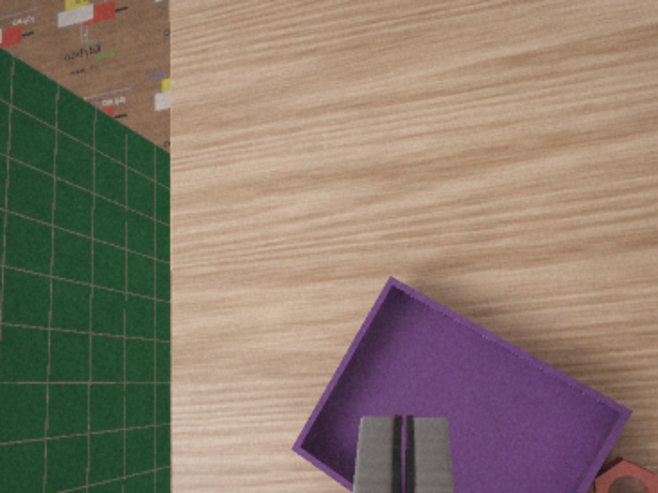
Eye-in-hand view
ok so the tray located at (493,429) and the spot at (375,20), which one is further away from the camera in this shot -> The spot at (375,20)
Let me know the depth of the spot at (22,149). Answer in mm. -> 637 mm
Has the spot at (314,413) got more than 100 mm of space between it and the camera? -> Yes
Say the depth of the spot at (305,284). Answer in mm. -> 225 mm
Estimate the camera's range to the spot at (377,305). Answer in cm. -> 19.7 cm
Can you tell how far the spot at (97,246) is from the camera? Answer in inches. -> 28.1 in
